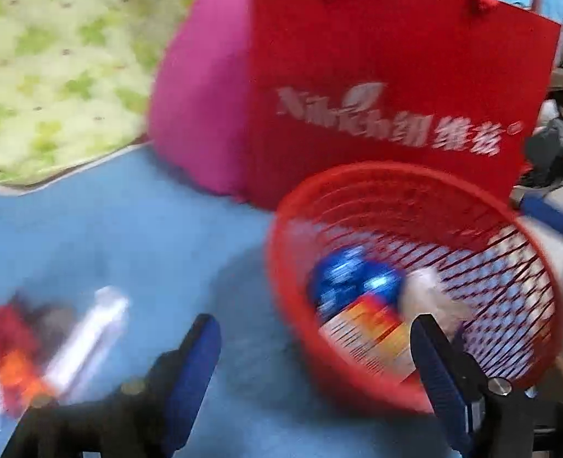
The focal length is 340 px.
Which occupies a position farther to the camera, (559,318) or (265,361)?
(265,361)

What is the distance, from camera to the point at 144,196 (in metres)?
0.534

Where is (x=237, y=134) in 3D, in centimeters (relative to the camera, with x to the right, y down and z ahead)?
(-6.2, -13.1, 45.7)

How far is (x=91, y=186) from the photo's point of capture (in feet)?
1.912

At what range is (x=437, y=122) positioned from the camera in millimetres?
294

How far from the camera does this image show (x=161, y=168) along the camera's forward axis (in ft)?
2.020

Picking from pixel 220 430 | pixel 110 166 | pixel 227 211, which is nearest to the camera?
pixel 220 430

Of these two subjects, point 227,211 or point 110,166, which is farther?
point 110,166

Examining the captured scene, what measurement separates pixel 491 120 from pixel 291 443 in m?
0.356

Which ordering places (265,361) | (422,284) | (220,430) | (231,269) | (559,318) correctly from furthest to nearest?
(231,269), (265,361), (422,284), (220,430), (559,318)

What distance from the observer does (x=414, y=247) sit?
0.342m

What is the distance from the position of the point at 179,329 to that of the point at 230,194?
0.240 m

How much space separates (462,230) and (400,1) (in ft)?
0.743

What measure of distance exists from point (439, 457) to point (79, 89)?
3.353ft

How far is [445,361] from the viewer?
0.266 feet

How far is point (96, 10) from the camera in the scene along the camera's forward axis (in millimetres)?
689

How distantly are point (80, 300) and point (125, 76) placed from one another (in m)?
0.685

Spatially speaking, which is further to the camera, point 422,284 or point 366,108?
point 366,108

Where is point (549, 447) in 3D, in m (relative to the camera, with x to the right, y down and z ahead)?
(0.066, 0.056, 0.051)

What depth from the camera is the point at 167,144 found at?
563 mm

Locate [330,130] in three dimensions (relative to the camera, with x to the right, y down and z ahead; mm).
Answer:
(50, -104, 342)

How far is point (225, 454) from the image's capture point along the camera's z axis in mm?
227

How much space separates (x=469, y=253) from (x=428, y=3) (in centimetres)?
24.4
